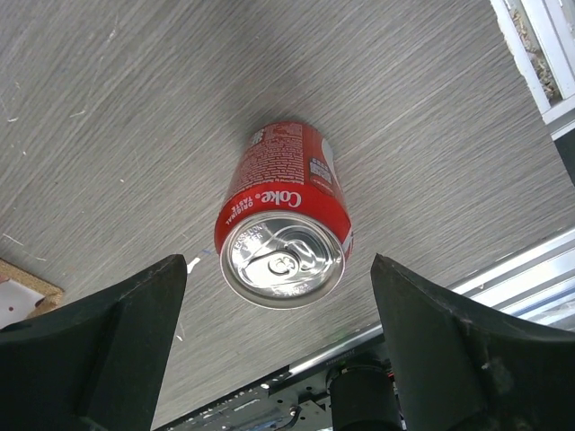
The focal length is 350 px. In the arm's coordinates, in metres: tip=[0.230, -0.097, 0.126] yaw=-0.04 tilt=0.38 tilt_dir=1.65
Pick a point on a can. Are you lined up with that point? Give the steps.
Can: pixel (283, 215)
Spot straight below the gripper: (277, 258)
Gap right in the image ≈ 0.002 m
Gap up in the image ≈ 0.020 m
Image right, in the arm's axes = (cos(yaw), sin(yaw)) = (cos(-0.04), sin(-0.04)) = (0.999, -0.040)
Image up, in the arm's axes = (-sin(yaw), cos(yaw)) = (0.040, 0.999)
Move = gap right × image right + gap up × image up = 0.002 × (0.999, -0.040) + 0.020 × (0.040, 0.999) = (0.003, 0.020) m
New position = tip + move = (0.230, -0.097) + (0.003, 0.020) = (0.233, -0.077) m
Distance to move = √(0.003² + 0.020²) = 0.02022 m
Lined up (within 0.02 m)? 0.02022 ≥ 0.02, so no
